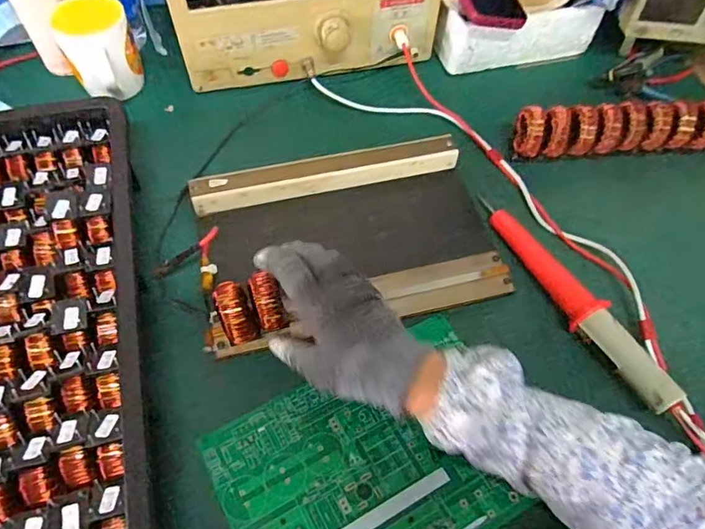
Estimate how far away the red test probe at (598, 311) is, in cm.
49.9
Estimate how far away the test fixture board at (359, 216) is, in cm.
52.2
